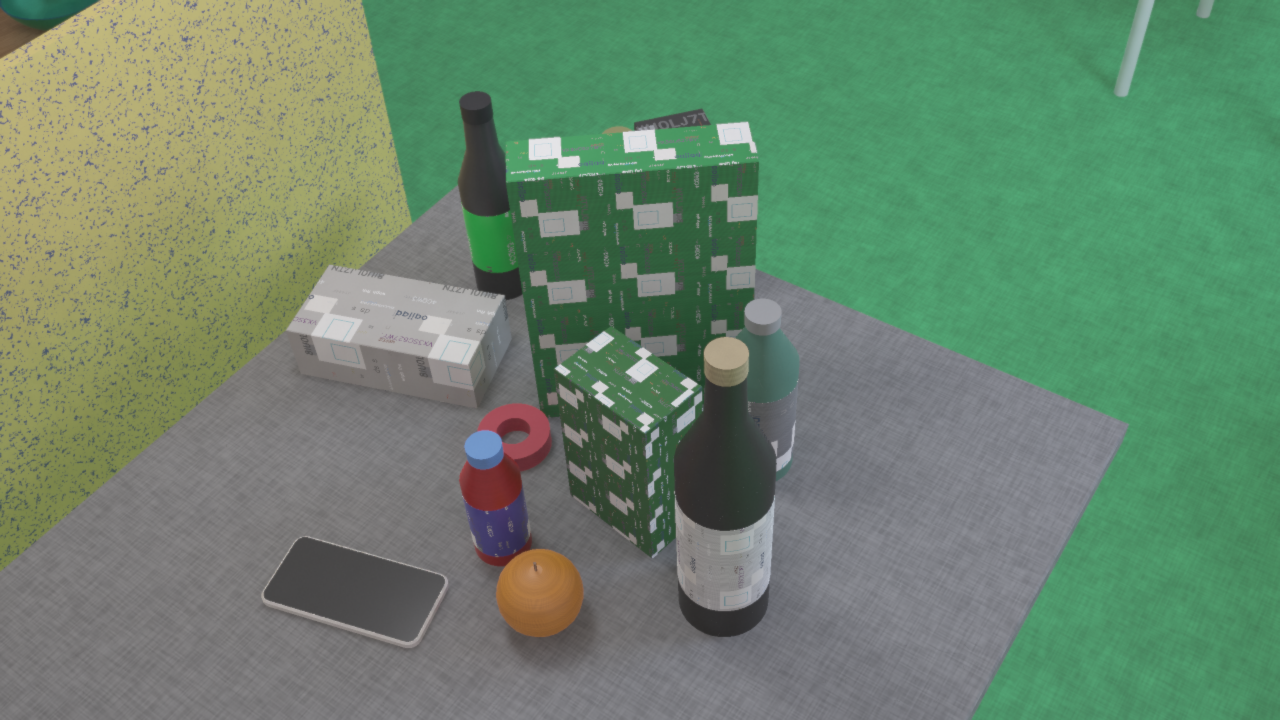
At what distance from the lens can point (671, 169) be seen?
3.314 feet

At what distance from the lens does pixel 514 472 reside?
1.04 m

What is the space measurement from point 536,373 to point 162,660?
40.1 centimetres

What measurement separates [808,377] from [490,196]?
0.36 metres

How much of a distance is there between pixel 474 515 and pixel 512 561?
52mm

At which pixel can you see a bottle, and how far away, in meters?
(487, 200), 1.233 meters

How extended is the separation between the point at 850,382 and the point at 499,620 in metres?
0.41

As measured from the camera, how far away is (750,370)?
41.46 inches

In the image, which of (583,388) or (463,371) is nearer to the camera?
(583,388)

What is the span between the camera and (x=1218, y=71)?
2683 mm

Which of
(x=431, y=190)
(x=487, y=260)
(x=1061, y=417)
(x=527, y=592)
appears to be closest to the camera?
(x=527, y=592)

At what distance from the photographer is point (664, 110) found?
8.757ft

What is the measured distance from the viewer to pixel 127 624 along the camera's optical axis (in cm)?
107.9

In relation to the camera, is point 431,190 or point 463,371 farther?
point 431,190

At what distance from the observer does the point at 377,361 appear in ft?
4.00

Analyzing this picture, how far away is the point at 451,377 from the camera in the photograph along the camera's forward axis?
47.42 inches

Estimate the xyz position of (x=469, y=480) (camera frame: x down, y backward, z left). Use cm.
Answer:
(9.8, -103.4, 13.9)

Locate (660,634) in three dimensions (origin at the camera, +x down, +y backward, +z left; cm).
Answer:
(22.7, -105.1, -1.7)
